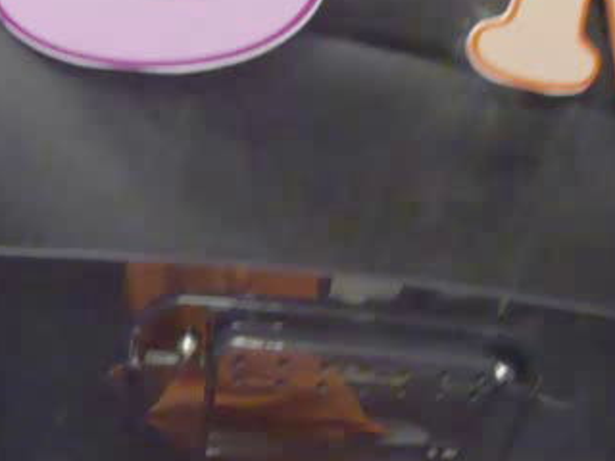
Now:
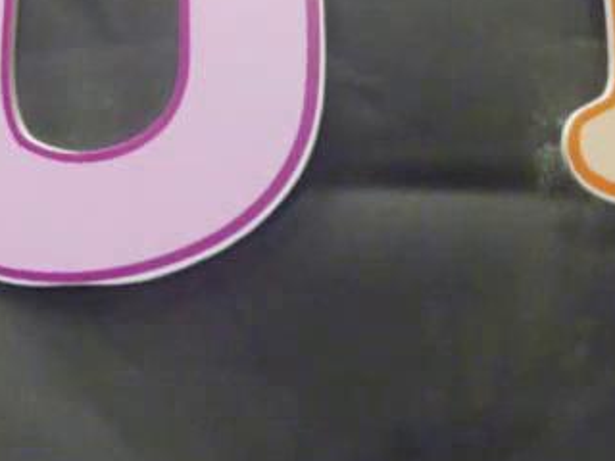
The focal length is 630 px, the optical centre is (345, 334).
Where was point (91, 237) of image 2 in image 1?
[147, 39]
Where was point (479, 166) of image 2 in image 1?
[414, 41]
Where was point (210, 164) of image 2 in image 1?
[245, 10]
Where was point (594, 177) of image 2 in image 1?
[482, 62]
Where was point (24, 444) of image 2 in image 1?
[55, 183]
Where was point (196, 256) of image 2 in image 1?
[220, 62]
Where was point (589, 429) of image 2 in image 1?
[445, 218]
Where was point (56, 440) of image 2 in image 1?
[82, 181]
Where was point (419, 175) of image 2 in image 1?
[375, 41]
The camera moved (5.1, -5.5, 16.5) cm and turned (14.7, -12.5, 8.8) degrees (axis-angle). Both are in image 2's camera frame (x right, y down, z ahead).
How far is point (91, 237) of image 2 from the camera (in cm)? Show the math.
Same point in image 1: (147, 39)
Lens distortion: too large to triangulate
Depth ≈ 28.2 cm
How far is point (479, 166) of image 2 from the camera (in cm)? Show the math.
Same point in image 1: (414, 41)
Lens distortion: too large to triangulate
Depth ≈ 26.5 cm
